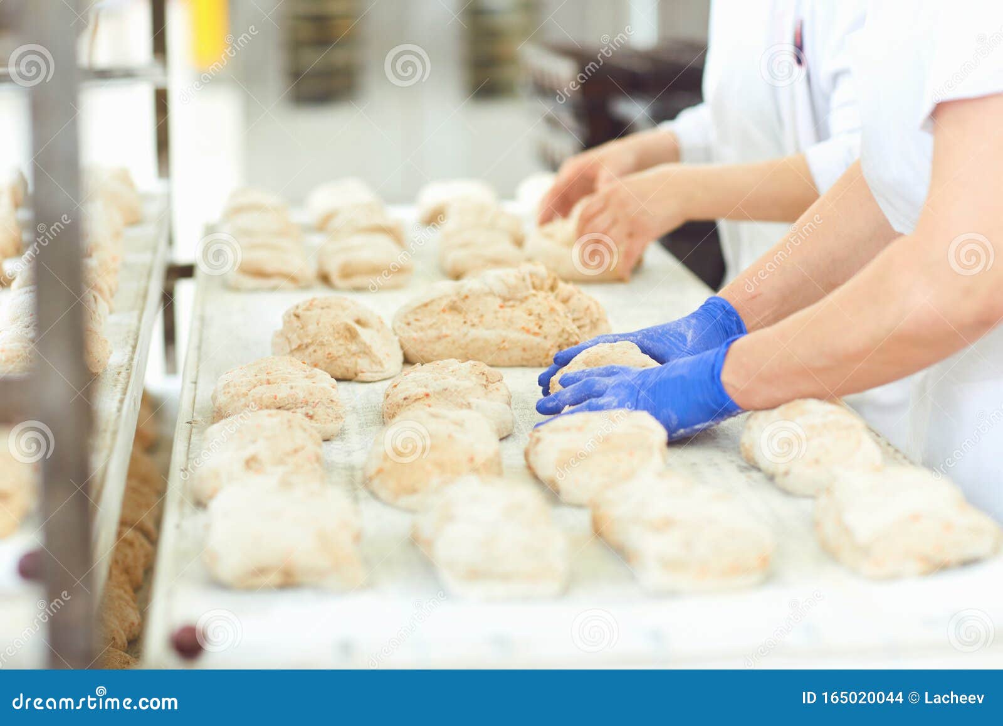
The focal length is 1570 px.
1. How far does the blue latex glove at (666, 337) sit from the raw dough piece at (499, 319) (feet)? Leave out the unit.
0.5
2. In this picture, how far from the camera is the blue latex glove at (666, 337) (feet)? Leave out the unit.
4.4
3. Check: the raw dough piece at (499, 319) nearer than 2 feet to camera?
nope
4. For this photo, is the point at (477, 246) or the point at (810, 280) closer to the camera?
point at (810, 280)
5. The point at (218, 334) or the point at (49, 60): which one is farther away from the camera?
point at (218, 334)
